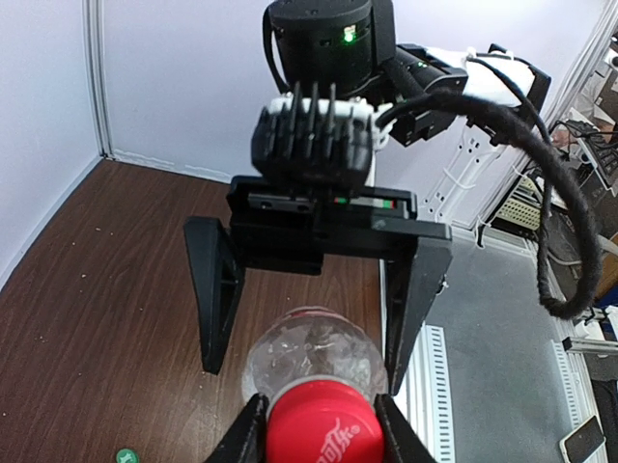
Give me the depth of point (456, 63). About 0.24 m.
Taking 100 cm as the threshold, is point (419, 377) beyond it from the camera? No.
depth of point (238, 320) Close to 0.50 m.
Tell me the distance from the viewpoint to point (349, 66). I'd say 0.16 m.
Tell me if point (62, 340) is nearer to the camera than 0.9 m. Yes.
